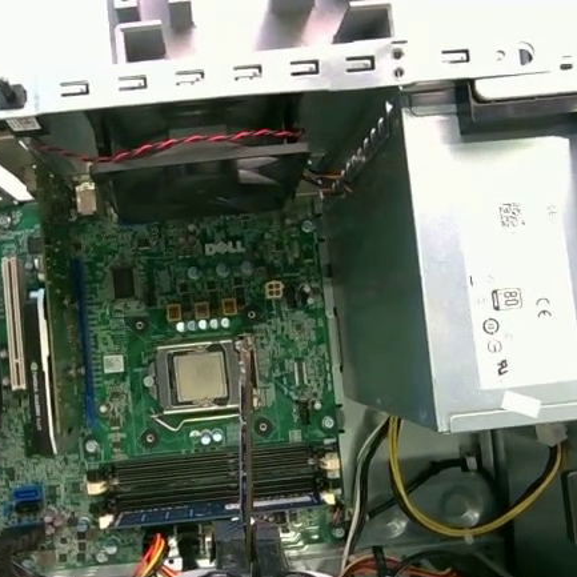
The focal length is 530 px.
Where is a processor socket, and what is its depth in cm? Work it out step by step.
Position in the image: (196, 373)
Edges: (194, 342), (200, 411)
Span in the image = √((200 - 194)² + (411 - 342)²) = 69 px
Physical span ≈ 4.5 cm
Distance = focal length · physical span / span in the image = 530 · 4.5 / 69 = 34.6 cm
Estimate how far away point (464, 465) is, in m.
0.359
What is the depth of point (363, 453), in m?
0.348
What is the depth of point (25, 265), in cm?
34.4
